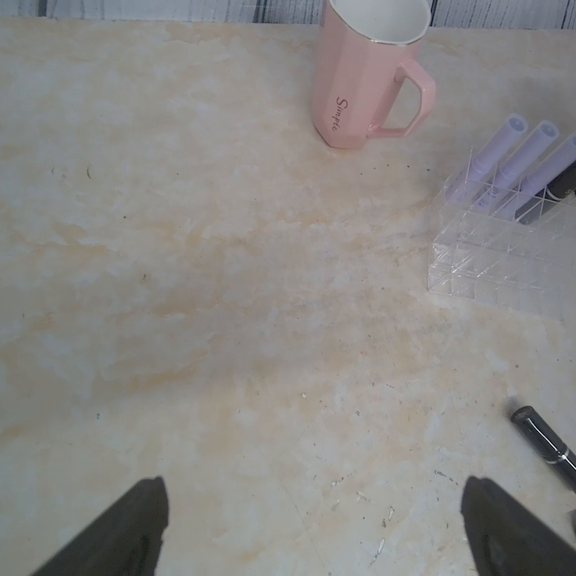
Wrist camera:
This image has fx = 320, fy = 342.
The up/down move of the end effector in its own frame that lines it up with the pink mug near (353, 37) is 145 millimetres up.
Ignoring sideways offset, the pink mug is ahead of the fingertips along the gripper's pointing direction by 228 millimetres.
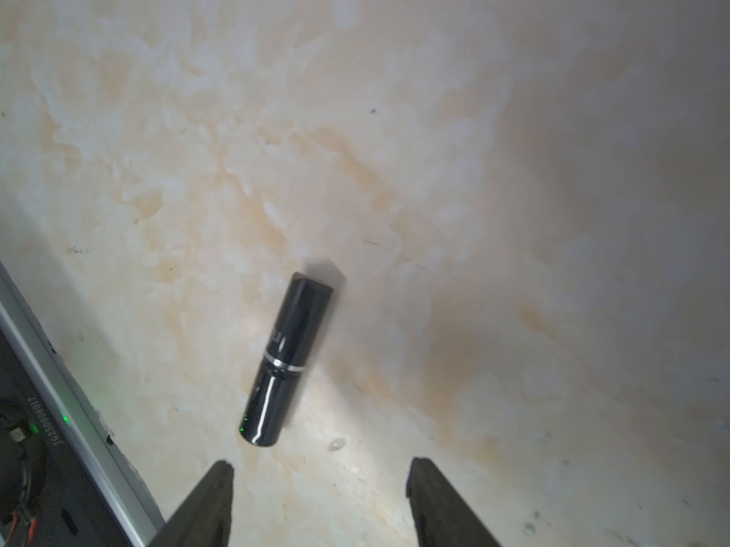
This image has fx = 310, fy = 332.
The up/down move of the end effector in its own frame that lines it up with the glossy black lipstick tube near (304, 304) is 23 millimetres up.
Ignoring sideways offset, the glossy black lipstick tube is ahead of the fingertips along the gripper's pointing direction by 56 millimetres.
